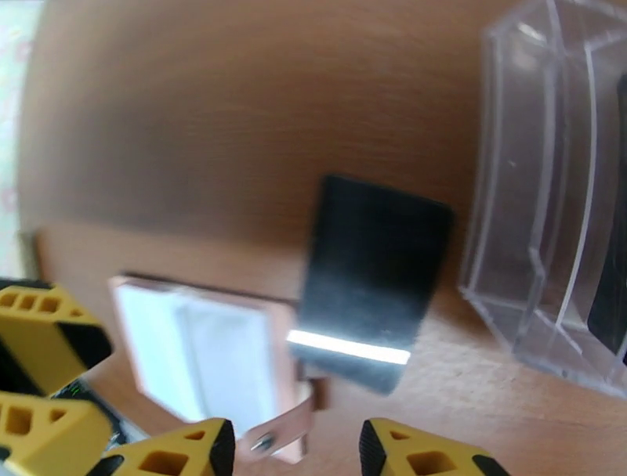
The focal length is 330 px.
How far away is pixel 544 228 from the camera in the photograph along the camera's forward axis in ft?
0.304

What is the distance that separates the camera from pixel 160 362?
20.4 cm

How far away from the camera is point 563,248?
90 millimetres

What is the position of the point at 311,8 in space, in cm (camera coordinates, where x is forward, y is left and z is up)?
(11.0, -0.2, 11.0)

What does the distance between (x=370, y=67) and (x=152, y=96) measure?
0.133m

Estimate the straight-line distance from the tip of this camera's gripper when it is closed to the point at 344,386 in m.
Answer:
0.062

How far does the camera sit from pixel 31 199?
324 mm

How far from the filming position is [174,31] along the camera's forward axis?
14.7 cm

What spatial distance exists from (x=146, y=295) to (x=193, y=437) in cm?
14.1

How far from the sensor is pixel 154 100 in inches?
6.47

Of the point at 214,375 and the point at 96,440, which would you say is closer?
the point at 96,440

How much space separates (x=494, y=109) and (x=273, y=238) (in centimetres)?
10.7

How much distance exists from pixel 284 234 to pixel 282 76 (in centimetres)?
7.1

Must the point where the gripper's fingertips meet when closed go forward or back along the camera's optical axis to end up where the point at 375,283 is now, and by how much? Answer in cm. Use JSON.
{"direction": "forward", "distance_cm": 4.0}

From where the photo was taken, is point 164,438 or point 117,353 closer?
point 164,438

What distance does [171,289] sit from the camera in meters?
0.186

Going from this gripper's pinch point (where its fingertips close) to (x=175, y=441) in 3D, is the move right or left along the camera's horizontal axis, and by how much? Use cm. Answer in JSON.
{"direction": "left", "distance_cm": 3.6}

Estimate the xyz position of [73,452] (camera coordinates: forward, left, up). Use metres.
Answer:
(0.060, 0.064, -0.053)

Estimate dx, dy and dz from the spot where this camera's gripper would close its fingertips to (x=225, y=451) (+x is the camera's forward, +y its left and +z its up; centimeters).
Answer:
(-1.2, 2.5, -0.4)

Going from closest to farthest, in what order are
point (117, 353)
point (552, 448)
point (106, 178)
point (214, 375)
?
point (552, 448) → point (214, 375) → point (106, 178) → point (117, 353)

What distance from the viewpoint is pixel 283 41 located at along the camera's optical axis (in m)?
0.120

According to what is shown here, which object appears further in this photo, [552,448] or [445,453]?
[552,448]

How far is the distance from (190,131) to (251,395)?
14.4cm

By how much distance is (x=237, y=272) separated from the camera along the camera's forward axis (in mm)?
162

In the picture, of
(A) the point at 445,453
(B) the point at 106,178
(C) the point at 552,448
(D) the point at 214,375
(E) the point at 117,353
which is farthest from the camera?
(E) the point at 117,353

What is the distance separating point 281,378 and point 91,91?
266 millimetres

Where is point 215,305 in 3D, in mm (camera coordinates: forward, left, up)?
(164, 46, -23)
